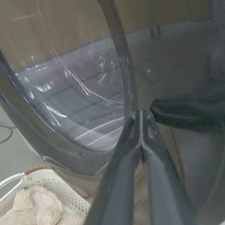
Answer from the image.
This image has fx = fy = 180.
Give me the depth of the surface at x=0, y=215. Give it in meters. About 0.448 meters.
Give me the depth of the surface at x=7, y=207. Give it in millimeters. About 459 millimeters.
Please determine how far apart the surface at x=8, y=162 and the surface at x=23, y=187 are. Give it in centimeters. About 27.0 centimeters.
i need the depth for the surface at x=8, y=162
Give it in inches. About 27.9 inches.
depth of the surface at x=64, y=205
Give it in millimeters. About 489 millimeters.
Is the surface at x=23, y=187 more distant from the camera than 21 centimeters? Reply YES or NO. YES.
